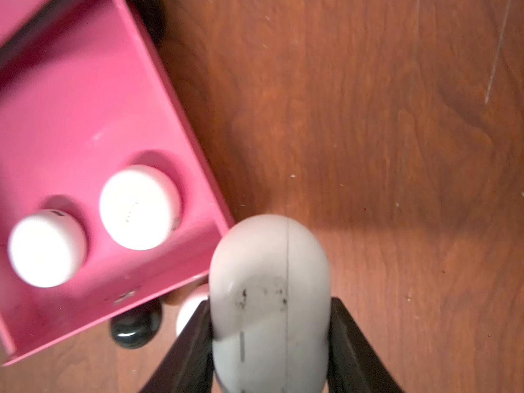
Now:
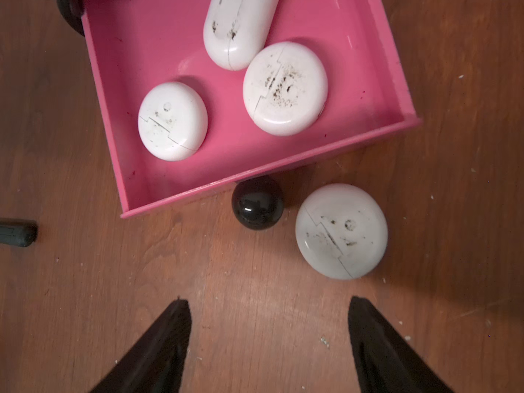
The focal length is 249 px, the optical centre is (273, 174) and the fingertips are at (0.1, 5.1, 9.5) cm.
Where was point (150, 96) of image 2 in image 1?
[19, 231]
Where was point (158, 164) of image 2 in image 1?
[43, 289]
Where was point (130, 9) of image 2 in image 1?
out of view
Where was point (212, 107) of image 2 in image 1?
[88, 223]
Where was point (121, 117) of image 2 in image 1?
out of view
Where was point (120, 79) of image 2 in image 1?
out of view
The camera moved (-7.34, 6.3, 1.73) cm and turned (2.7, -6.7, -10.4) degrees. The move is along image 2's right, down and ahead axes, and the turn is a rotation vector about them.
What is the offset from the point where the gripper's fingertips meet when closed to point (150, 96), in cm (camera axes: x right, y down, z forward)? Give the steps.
Match in image 1: (19, 231)
Lens distortion: small, but non-square pixels can throw off triangulation
Estimated depth: about 16.7 cm
Right of the camera: about -8.2 cm
Down from the camera: about -4.8 cm
From the fingertips = (right, down, depth) - fingertips = (-8.2, -4.8, 16.7) - (0.1, 5.1, 9.5) = (-8.3, -9.9, 7.2) cm
Between the fingers? no
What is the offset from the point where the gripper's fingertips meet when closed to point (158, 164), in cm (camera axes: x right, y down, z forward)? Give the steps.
Match in image 1: (43, 289)
Lens distortion: small, but non-square pixels can throw off triangulation
Estimated depth: about 18.8 cm
Right of the camera = (x - centre x) * depth / focal length = (158 - 273) * 18.8 / 249 = -8.7 cm
Down from the camera = (y - centre y) * depth / focal length = (164 - 174) * 18.8 / 249 = -0.8 cm
From the fingertips = (right, down, depth) - fingertips = (-8.7, -0.8, 18.8) - (0.1, 5.1, 9.5) = (-8.8, -5.9, 9.3) cm
Between the fingers? no
